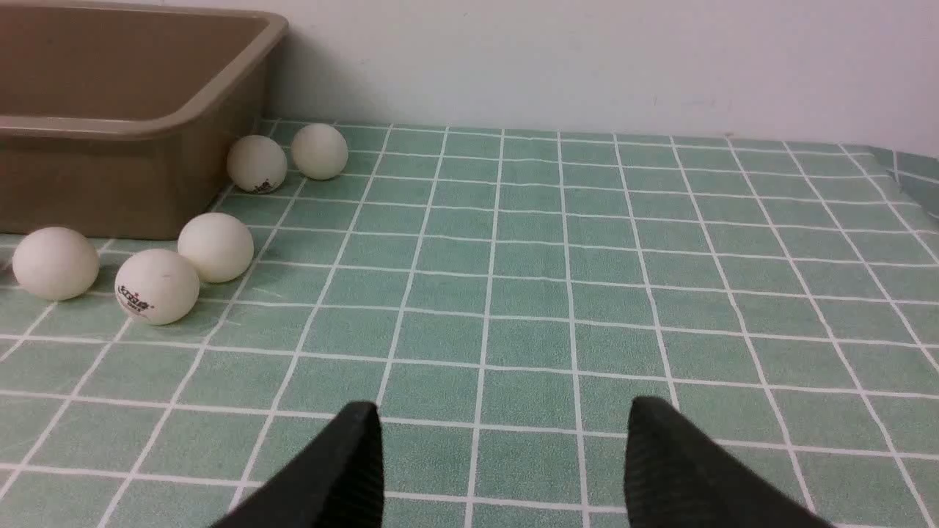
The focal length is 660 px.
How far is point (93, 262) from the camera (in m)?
0.377
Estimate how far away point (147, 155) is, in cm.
37.2
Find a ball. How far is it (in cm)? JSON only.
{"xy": [53, 255], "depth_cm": 35.9}
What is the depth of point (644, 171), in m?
0.535
